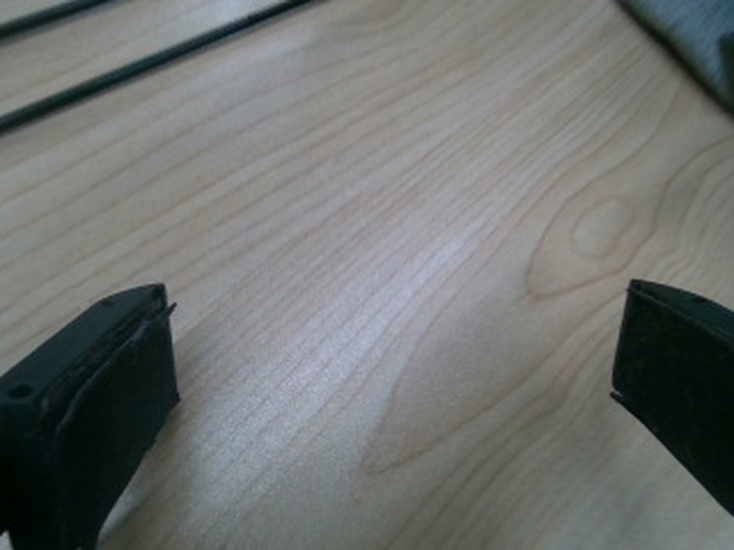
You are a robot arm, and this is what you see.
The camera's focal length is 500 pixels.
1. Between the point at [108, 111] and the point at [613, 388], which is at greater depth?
The point at [108, 111].
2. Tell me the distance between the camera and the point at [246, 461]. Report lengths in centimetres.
9.6 cm.
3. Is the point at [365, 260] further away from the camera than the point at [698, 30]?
No.
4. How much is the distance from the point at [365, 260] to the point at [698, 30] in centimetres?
14.1 cm.
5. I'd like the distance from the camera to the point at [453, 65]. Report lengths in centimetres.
15.6 cm.
